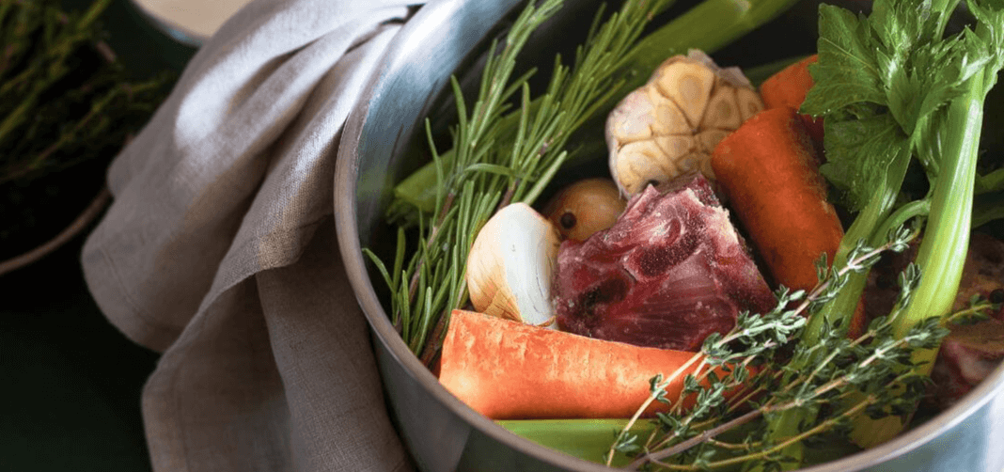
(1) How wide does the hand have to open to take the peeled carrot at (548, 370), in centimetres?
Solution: 3.0 cm
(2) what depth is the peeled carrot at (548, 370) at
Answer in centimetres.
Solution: 49.0 cm
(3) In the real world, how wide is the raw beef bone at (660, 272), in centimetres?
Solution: 5.8 cm
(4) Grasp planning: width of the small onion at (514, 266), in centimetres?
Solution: 3.2 cm
